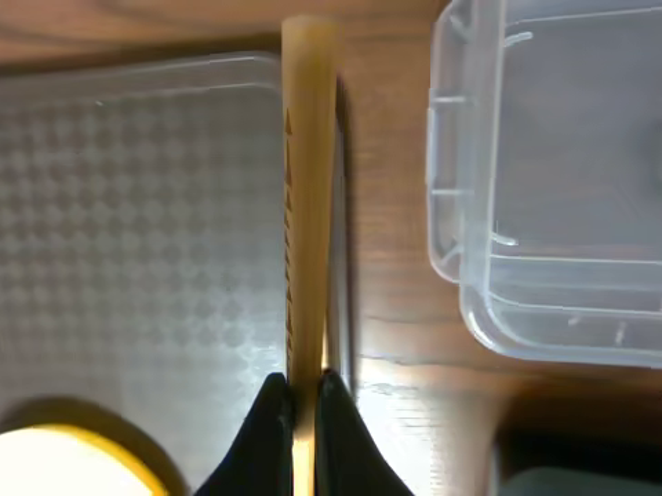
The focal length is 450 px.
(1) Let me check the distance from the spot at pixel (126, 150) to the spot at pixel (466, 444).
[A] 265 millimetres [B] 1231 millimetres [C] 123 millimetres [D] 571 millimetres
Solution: A
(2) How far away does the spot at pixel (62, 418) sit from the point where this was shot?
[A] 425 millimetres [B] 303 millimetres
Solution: B
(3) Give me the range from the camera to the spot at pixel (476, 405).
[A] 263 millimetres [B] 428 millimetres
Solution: A
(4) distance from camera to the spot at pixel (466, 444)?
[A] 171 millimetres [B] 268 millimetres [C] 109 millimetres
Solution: B
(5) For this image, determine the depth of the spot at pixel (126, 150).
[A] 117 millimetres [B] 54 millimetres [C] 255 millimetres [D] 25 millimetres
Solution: C
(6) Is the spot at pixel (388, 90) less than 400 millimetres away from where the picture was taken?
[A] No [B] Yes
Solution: B
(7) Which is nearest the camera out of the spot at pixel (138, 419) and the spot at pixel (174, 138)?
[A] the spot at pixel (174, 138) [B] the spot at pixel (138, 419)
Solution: A
